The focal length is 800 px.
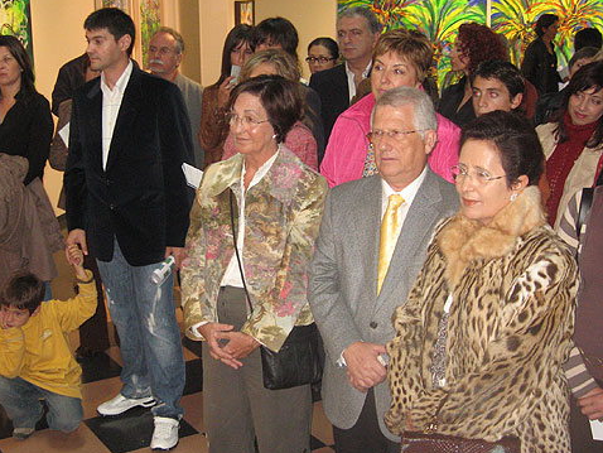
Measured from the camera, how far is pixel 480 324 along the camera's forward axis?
2033 millimetres

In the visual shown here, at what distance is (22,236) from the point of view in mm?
4590

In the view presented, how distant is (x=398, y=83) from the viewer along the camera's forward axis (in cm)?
318

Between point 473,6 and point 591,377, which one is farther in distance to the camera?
point 473,6

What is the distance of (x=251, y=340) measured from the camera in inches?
105

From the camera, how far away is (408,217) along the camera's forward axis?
2.40 metres

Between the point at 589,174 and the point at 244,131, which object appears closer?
the point at 244,131

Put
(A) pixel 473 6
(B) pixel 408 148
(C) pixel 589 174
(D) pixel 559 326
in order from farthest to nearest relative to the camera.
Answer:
1. (A) pixel 473 6
2. (C) pixel 589 174
3. (B) pixel 408 148
4. (D) pixel 559 326

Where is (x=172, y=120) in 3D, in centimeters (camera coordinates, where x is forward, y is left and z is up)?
(355, 58, 47)

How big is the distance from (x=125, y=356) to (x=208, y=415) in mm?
1167

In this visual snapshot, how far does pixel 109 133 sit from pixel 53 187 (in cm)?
427

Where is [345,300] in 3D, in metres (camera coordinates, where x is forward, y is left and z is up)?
(2.50, -0.14, -0.23)

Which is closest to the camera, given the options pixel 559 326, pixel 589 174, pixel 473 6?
pixel 559 326

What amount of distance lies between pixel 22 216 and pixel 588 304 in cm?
329

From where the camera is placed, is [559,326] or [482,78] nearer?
[559,326]

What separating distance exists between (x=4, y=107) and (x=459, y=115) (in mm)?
2613

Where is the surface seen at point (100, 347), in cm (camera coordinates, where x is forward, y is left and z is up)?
(477, 121, -73)

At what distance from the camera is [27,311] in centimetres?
367

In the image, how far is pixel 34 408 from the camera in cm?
384

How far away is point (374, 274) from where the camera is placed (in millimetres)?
2422

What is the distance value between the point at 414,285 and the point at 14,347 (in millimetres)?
2204

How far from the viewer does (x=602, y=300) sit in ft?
7.80

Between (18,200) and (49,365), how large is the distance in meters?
1.19
